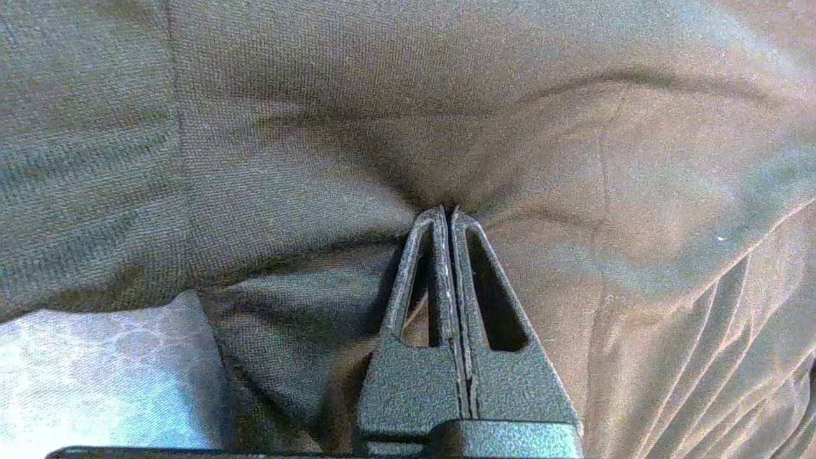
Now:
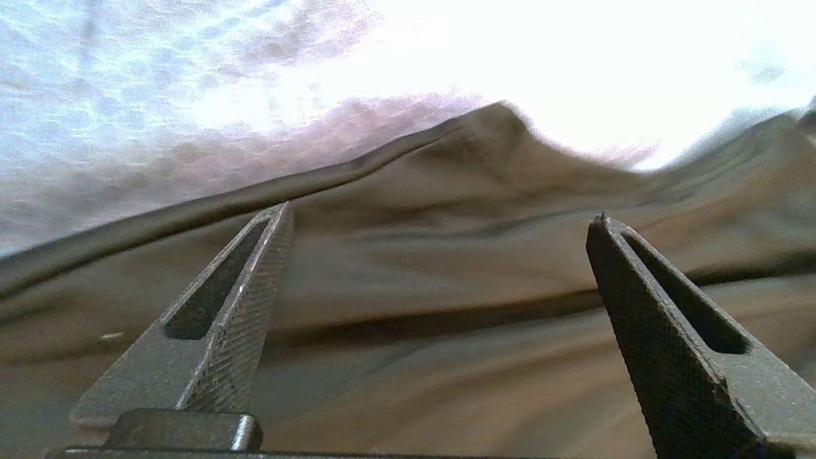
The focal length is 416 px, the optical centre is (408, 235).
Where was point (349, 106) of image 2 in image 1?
out of view
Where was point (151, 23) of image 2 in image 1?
out of view
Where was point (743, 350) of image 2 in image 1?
on the gripper
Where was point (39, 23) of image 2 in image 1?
out of view
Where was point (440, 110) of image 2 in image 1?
out of view
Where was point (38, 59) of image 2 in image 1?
out of view
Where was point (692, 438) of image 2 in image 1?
on the gripper
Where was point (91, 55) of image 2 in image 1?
out of view
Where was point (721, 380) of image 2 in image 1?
on the gripper
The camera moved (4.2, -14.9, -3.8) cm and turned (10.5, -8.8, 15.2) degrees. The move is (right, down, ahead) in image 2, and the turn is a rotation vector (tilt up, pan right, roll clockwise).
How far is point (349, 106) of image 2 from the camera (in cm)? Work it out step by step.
In image 1: out of view, so can't triangulate
Depth ~ 15.3 cm
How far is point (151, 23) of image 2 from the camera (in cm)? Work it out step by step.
In image 1: out of view, so can't triangulate
Depth ~ 12.5 cm
